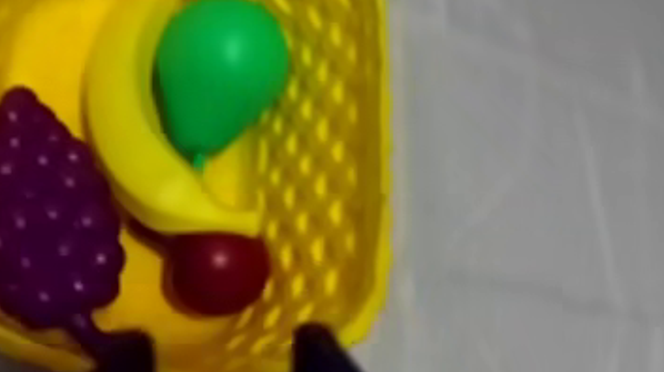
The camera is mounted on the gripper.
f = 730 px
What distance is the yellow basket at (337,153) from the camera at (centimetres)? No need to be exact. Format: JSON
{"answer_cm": 32}
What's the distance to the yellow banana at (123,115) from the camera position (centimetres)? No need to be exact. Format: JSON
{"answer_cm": 31}
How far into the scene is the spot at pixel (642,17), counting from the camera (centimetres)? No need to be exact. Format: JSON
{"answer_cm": 58}
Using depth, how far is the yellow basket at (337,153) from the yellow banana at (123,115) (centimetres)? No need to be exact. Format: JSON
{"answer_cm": 9}
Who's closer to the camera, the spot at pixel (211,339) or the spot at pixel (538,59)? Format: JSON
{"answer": "spot at pixel (211,339)"}
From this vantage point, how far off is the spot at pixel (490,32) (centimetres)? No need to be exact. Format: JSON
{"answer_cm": 48}
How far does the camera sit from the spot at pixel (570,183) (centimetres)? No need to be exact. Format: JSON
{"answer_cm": 48}
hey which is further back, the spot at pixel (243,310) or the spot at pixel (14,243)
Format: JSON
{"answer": "spot at pixel (243,310)"}
